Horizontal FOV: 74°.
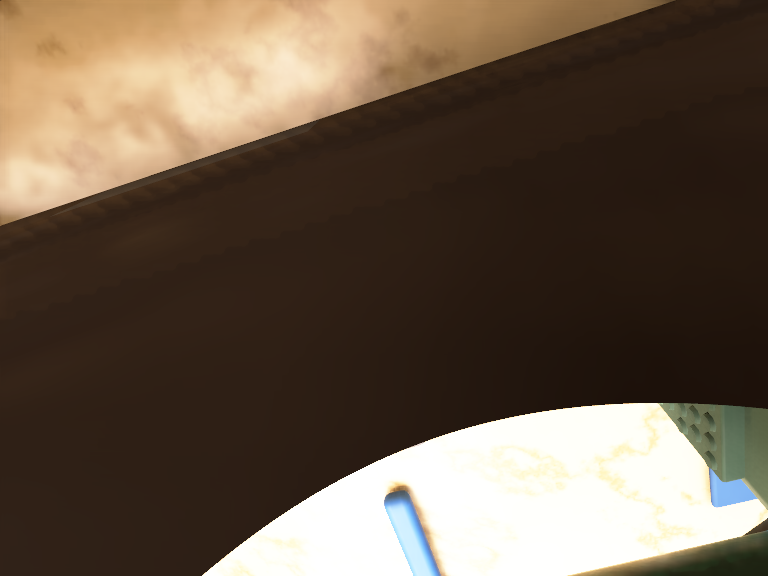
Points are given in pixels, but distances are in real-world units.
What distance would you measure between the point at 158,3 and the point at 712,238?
0.23 meters

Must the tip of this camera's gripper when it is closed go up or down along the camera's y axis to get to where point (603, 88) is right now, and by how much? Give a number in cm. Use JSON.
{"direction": "up", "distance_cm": 3.6}

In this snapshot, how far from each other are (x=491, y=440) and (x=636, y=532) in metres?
0.12

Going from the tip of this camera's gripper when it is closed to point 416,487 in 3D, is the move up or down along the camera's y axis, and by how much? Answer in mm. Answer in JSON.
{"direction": "down", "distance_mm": 109}

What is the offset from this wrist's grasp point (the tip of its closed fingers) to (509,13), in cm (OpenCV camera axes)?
(5.0, -11.5, 5.4)

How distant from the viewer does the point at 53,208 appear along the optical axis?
22.5cm

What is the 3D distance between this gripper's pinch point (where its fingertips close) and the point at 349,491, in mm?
190

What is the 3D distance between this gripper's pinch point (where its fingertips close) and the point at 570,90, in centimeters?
8.1

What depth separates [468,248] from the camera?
35mm

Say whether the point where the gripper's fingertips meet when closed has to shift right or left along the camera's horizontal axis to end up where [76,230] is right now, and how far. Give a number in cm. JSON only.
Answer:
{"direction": "left", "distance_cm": 7.1}

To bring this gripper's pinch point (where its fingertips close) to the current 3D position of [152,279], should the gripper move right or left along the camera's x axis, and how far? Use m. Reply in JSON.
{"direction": "left", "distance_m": 0.024}

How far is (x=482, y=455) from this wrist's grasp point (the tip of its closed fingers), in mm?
176

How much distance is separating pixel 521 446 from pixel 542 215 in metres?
0.28

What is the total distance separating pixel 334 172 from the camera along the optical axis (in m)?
0.08

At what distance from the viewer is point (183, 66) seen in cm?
20.7

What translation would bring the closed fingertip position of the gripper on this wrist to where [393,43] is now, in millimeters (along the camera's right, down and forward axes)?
(5, -105, 58)

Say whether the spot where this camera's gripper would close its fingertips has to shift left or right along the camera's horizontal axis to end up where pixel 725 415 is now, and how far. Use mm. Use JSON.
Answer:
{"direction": "right", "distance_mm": 52}

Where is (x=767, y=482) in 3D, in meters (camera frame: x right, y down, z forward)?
(0.057, 0.029, 0.075)

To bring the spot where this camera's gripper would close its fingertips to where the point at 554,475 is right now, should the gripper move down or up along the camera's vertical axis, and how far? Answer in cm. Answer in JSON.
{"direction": "down", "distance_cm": 10.1}

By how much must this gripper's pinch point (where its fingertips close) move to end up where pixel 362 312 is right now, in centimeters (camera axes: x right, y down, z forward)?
(0.0, -0.6, -11.5)
